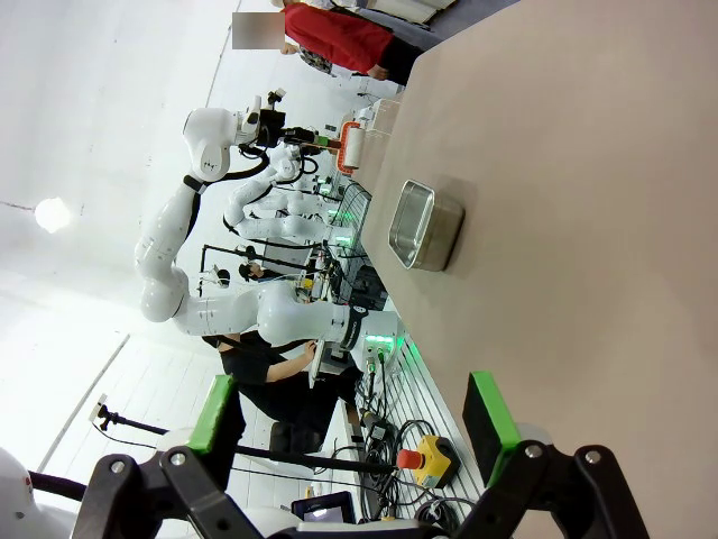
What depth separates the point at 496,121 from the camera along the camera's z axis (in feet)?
1.81

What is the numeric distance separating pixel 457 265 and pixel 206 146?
2.085 ft

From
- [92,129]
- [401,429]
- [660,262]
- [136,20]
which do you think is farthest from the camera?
[92,129]

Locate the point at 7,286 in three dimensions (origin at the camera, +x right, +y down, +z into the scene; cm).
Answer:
(-394.3, 11.3, 334.0)

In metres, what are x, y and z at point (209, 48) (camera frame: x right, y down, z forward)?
(-1.597, -2.412, 3.664)

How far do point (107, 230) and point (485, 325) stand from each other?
4.79 m

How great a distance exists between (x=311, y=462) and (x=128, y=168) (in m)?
4.29

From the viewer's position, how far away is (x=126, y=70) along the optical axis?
350.2 centimetres

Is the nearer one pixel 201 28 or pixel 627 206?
pixel 627 206

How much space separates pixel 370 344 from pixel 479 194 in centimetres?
64.5

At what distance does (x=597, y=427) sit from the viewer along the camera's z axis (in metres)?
0.27

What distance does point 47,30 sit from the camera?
298.2 cm

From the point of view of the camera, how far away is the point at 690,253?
0.22 m

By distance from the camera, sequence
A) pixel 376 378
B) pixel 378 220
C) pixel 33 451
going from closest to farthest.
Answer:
pixel 378 220 → pixel 376 378 → pixel 33 451

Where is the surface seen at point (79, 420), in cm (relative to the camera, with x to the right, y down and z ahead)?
(-216.3, 110.6, 248.6)

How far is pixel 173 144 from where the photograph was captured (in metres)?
3.98

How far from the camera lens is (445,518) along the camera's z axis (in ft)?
2.13

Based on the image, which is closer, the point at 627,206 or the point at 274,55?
the point at 627,206

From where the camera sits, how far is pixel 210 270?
428.9 cm

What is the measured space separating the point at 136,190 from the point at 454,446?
14.647 ft

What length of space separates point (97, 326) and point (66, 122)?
7.591ft

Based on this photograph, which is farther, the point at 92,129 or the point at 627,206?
the point at 92,129

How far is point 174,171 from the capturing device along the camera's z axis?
408.8cm
